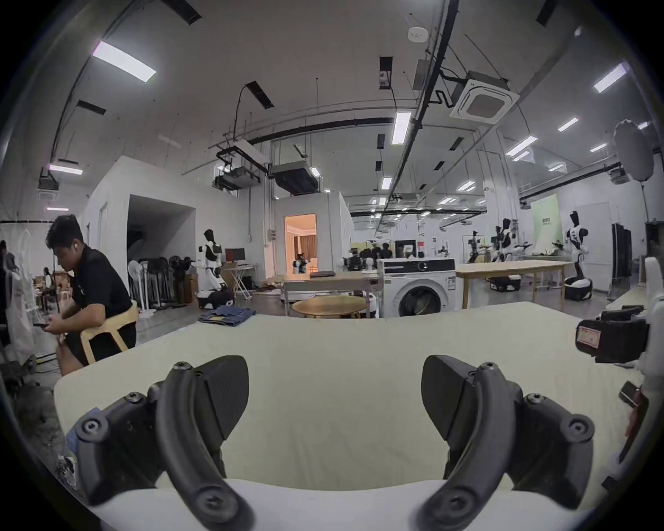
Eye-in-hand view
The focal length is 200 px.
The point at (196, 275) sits 4067 millimetres from the camera.
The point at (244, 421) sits 291 millimetres from the camera.
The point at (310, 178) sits 5394 millimetres from the camera.
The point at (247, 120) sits 4519 millimetres from the camera.
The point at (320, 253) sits 6467 millimetres from the camera.
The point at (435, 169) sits 8032 millimetres from the camera.
